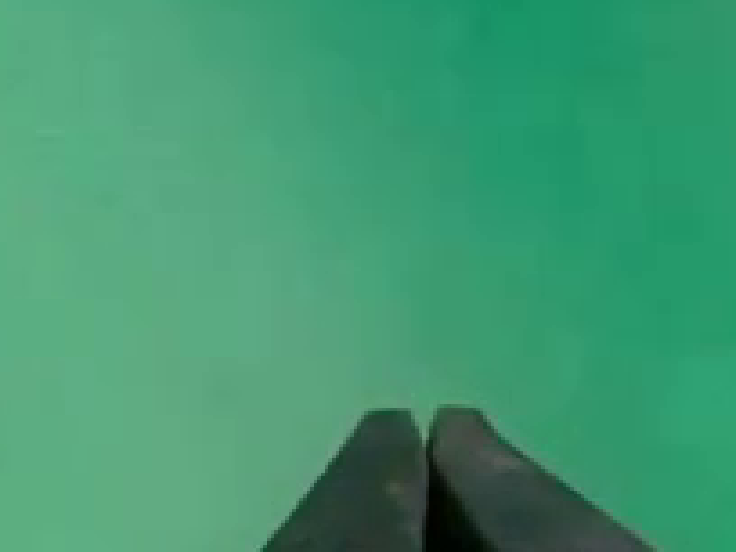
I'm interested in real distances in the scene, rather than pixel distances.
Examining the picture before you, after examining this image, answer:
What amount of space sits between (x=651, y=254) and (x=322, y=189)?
51mm

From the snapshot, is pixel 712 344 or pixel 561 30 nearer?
pixel 712 344

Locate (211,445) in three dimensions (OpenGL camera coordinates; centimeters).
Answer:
(-2.2, -2.4, -16.5)

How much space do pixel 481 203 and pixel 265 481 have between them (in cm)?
5.3

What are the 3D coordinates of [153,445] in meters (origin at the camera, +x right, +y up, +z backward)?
(-0.031, -0.024, -0.166)

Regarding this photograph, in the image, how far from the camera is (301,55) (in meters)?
0.196

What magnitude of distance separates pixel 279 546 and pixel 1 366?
11.2 centimetres

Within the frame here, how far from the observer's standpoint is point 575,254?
0.171 metres

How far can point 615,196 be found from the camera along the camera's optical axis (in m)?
0.174

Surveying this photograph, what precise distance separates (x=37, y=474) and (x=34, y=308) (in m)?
0.028

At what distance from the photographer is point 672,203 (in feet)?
0.565

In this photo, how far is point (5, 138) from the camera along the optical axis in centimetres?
19.8

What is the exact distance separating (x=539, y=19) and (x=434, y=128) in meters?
0.027

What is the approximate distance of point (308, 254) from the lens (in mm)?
178

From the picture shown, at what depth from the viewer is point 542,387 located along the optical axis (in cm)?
16.2

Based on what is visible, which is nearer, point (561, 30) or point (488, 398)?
point (488, 398)

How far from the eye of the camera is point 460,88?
0.617ft

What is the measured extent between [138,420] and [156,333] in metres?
0.014

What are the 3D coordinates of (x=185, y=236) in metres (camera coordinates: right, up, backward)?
(-0.029, 0.006, -0.182)

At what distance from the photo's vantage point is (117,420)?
0.169 metres
